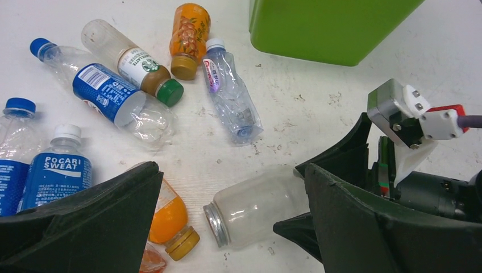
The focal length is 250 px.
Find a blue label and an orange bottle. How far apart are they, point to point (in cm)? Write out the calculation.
Blue label: pixel (101, 87), depth ≈ 32.4 cm
Orange bottle: pixel (191, 27), depth ≈ 37.9 cm
Gap across the image ≈ 15.2 cm
Depth gap = 37.9 - 32.4 = 5.5 cm
Distance = sqrt(gap across the image^2 + depth gap^2) = sqrt(15.2^2 + 5.5^2) = 16.2 cm
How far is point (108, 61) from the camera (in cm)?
36.3
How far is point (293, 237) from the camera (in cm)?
26.0
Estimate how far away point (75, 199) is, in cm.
8.8
